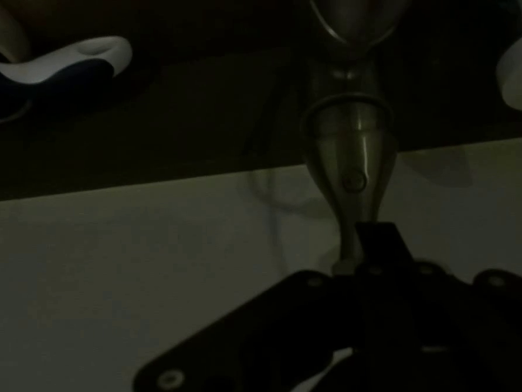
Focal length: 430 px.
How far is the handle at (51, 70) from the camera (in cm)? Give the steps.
Physical size ≈ 2.8 cm
Edge pixels: (48, 53), (56, 93)
Apparent size = √((56 - 48)² + (93 - 53)²) = 41 px
Depth = focal length · physical size / apparent size = 430 · 2.8 / 41 = 29.4 cm
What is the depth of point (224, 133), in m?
0.37
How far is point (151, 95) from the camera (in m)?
0.38
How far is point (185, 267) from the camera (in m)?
0.34
